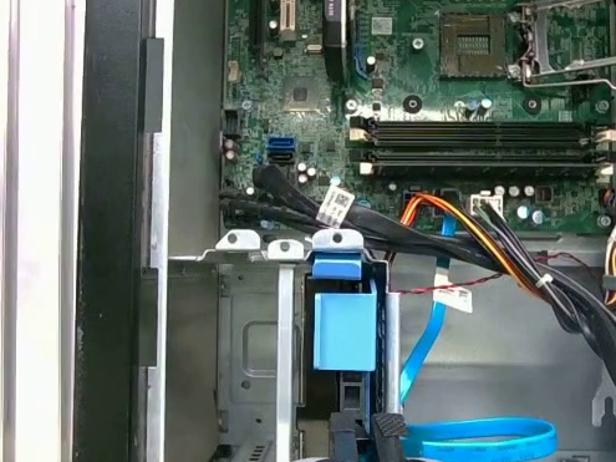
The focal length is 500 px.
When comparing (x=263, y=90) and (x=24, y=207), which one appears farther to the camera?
(x=24, y=207)

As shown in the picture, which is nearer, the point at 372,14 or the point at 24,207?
the point at 372,14

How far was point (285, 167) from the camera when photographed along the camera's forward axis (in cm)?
31.0

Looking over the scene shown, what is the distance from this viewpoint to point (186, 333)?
0.841 feet

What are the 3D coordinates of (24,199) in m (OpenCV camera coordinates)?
(-0.195, -0.021, 0.349)

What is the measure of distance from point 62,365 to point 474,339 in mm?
276

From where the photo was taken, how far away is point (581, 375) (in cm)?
30.6

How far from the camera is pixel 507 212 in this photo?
11.77 inches

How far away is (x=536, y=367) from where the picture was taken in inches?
12.17

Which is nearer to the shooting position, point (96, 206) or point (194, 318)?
point (96, 206)

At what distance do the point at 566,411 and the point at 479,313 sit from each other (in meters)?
0.084

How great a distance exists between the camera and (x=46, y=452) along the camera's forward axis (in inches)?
13.17

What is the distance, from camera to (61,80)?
0.353 m

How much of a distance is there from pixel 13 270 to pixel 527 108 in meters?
0.357

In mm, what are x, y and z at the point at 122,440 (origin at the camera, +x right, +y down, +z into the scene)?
(-57, 65, 153)

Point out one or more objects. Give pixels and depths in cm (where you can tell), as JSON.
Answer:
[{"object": "drive cage", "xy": [248, 353], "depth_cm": 32.2}, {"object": "blue cable", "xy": [484, 443]}, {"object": "motherboard", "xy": [434, 54], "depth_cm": 31.2}, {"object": "disk", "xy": [344, 328], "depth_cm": 16.6}]

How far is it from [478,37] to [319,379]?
0.246m

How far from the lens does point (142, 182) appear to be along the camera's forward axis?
16.1 centimetres
